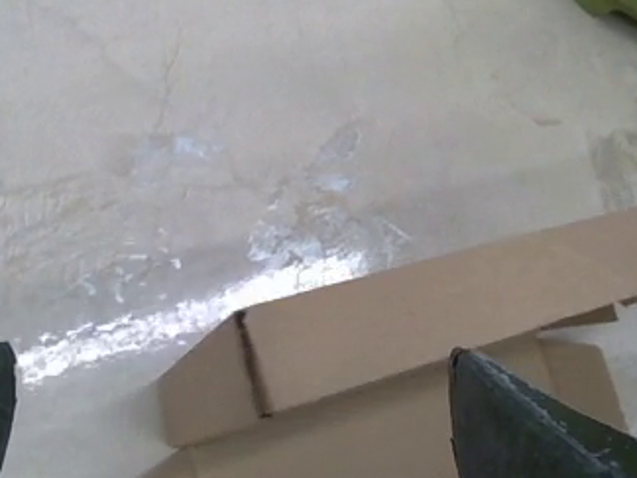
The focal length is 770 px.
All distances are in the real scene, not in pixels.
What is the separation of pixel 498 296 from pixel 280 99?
18.8 centimetres

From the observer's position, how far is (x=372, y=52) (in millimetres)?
414

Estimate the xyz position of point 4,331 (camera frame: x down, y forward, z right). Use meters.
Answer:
(0.038, 0.309, -0.130)

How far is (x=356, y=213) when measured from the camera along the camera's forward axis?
0.384 meters

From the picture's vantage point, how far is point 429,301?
0.229 metres

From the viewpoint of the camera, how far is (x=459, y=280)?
0.771ft

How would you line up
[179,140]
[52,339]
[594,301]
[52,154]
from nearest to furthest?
[594,301] < [52,339] < [52,154] < [179,140]

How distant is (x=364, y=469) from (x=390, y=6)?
0.246 m

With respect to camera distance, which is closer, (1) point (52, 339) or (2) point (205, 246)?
(1) point (52, 339)

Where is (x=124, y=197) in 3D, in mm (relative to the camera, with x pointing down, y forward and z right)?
(-19, 343, -88)

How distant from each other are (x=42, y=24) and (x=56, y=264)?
11.5 centimetres

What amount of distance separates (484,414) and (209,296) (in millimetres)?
233

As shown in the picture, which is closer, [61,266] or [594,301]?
[594,301]

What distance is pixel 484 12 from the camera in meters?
0.450

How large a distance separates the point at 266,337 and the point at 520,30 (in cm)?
31.8

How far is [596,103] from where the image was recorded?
1.519ft

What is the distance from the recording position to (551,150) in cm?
44.1

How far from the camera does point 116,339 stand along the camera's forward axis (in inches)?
12.79

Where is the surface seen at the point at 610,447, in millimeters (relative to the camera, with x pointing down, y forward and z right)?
(26, 96, 36)

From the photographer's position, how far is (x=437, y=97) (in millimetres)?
422

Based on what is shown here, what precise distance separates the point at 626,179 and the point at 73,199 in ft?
1.023

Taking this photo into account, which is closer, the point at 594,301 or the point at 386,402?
the point at 594,301

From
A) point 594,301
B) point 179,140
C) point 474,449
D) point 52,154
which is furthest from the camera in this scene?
point 179,140
